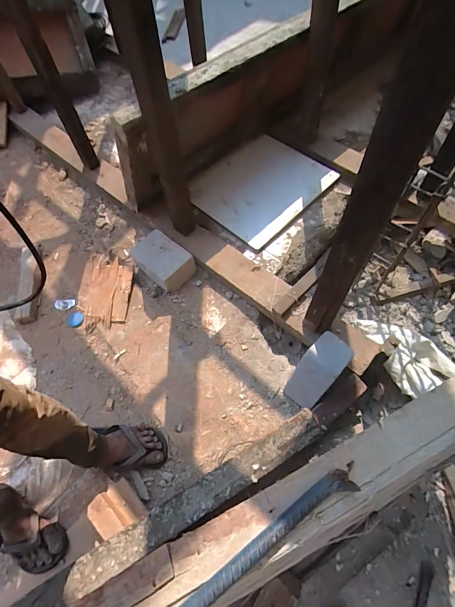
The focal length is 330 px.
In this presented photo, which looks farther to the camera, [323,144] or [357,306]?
[323,144]

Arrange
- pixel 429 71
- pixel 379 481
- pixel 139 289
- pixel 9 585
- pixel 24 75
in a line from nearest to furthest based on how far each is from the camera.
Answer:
pixel 429 71
pixel 379 481
pixel 9 585
pixel 139 289
pixel 24 75

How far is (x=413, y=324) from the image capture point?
121.2cm

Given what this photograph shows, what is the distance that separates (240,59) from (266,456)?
1212 millimetres

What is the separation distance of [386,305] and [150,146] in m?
0.97

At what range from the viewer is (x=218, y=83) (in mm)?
1014

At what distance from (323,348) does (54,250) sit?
107.6 cm

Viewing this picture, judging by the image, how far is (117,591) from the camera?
414mm

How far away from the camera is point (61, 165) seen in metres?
1.47

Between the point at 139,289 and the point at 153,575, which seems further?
the point at 139,289

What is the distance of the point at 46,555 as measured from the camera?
814 mm

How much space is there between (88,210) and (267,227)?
76.5cm

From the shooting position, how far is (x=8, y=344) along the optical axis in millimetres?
1121

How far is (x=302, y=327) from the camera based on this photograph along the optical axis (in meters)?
1.04

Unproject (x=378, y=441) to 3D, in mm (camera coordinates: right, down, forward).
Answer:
(213, 194, 463)

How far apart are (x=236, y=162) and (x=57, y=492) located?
4.547 ft

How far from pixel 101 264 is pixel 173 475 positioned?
76.3 centimetres

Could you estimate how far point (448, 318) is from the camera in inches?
48.61

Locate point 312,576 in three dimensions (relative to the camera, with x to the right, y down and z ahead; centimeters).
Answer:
(19.0, 60.8, 73.3)

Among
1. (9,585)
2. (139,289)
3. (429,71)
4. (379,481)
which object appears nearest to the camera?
(429,71)

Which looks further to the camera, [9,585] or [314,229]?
[314,229]

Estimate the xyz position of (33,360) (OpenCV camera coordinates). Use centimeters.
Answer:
(-64.4, 18.9, 109.6)

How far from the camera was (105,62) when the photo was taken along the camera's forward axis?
1.75 metres
